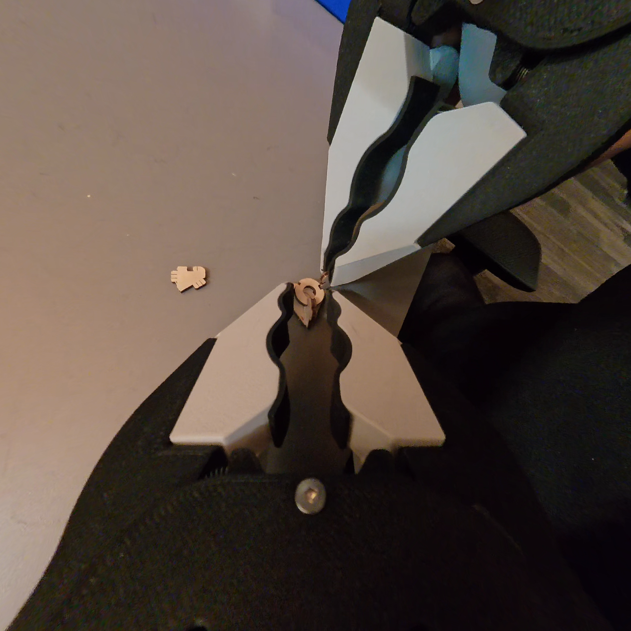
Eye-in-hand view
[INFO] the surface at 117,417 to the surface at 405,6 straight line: 18.0cm
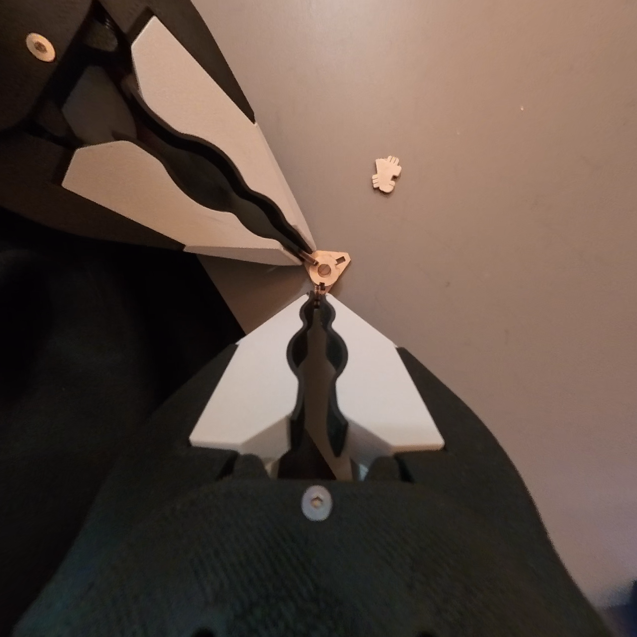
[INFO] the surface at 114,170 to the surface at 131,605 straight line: 11.7cm
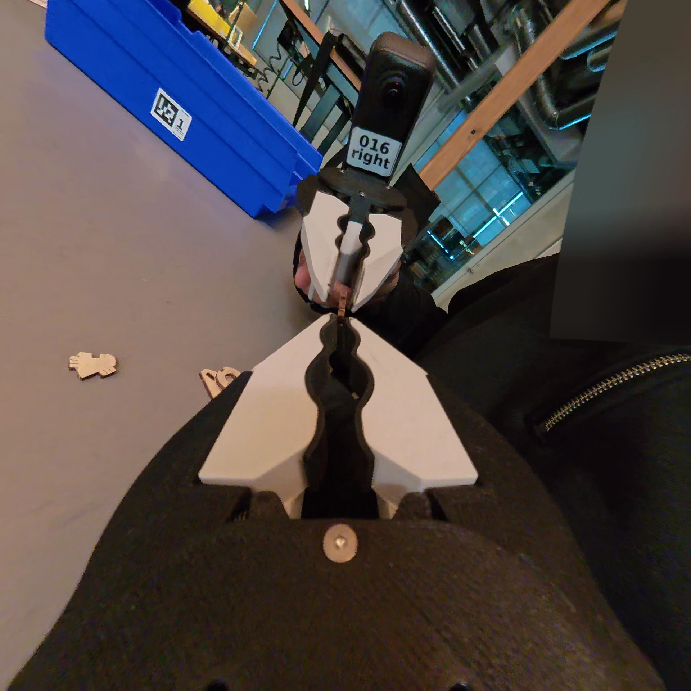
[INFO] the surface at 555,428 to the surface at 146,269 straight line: 29.0cm
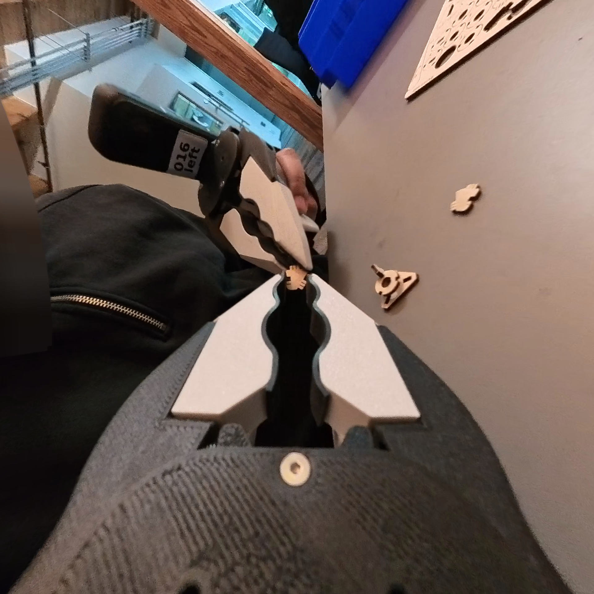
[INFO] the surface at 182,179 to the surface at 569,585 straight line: 394.8cm
